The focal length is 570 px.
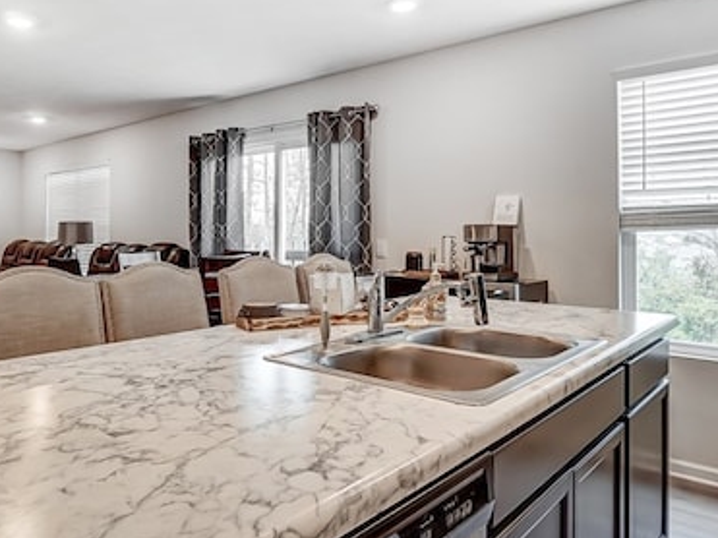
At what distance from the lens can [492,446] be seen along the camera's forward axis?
1.06 metres

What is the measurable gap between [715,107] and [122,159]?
5.56m

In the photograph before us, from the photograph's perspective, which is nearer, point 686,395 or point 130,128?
point 686,395

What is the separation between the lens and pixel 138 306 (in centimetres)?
200

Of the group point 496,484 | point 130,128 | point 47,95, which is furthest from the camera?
point 130,128

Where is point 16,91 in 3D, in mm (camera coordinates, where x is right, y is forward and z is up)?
(-3046, 4681, 1574)

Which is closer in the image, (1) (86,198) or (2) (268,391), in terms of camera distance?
(2) (268,391)

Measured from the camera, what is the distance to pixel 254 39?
12.0 feet

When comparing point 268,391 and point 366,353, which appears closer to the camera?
point 268,391

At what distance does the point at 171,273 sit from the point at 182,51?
2.32 meters

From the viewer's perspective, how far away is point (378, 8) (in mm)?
3212

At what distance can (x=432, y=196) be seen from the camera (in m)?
3.99

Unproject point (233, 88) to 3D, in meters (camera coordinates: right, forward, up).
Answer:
(-1.11, 4.84, 1.58)

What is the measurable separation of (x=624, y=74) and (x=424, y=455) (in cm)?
310

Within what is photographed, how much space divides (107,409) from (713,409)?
3.12 metres

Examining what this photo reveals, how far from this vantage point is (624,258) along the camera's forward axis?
134 inches

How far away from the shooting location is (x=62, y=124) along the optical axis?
6.15m

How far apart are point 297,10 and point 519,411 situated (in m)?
2.79

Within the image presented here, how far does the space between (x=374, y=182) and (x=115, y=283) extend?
2587mm

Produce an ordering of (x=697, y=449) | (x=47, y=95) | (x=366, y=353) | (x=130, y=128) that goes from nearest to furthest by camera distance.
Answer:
(x=366, y=353) < (x=697, y=449) < (x=47, y=95) < (x=130, y=128)

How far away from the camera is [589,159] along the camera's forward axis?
343 cm

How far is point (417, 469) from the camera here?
2.73 ft

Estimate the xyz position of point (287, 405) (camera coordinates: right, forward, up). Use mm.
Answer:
(-139, 1076, -254)
